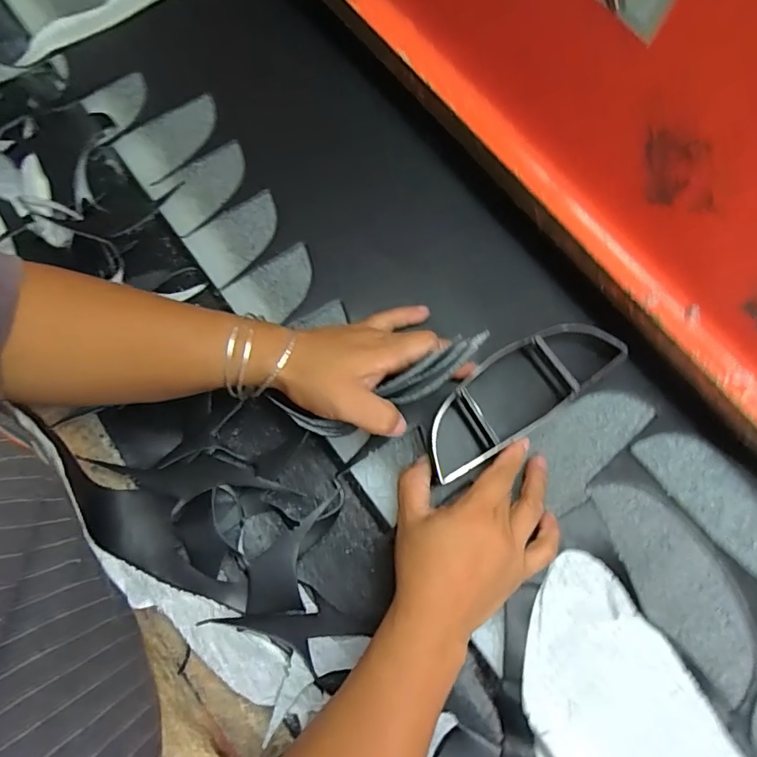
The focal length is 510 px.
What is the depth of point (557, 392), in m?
0.391
